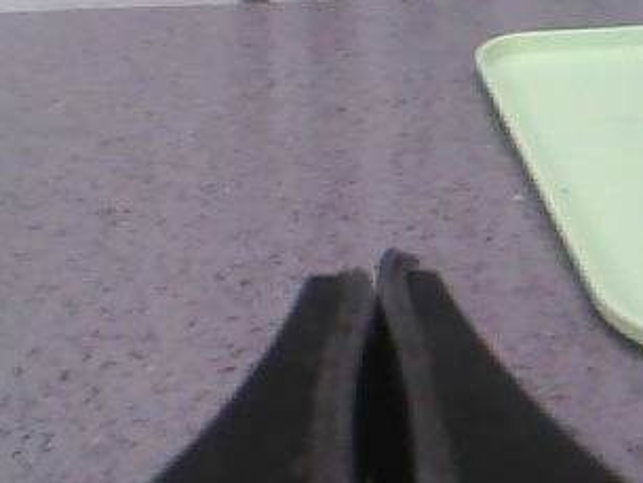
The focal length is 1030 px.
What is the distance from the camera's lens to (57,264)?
1.331ft

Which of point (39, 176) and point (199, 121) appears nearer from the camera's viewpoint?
point (39, 176)

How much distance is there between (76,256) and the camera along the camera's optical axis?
16.17 inches

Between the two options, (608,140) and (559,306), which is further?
(608,140)

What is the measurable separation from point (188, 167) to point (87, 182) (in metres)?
0.044

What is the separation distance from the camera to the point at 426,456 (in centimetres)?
8.2

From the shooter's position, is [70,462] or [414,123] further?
[414,123]

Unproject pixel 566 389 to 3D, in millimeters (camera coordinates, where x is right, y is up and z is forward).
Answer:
(78, -46, 334)

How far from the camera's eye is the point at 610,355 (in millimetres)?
347

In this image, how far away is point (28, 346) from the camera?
1.198ft

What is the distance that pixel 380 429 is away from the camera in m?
0.109

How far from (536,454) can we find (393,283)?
0.038m

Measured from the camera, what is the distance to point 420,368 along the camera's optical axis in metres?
0.095

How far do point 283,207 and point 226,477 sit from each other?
35.8 centimetres

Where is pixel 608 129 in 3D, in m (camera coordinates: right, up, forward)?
(0.134, 0.052, 0.477)

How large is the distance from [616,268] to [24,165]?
0.264 metres

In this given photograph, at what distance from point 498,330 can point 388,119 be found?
168mm

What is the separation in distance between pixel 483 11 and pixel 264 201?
9.93 inches

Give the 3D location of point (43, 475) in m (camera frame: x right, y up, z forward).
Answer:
(-0.080, -0.066, 0.316)

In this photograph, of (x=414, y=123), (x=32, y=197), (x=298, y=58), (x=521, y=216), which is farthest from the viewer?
(x=298, y=58)

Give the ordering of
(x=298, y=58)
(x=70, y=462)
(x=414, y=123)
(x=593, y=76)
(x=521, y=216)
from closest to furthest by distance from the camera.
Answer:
(x=70, y=462) < (x=521, y=216) < (x=414, y=123) < (x=593, y=76) < (x=298, y=58)

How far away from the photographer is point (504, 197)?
0.434 meters

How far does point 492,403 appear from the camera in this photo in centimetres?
8.8
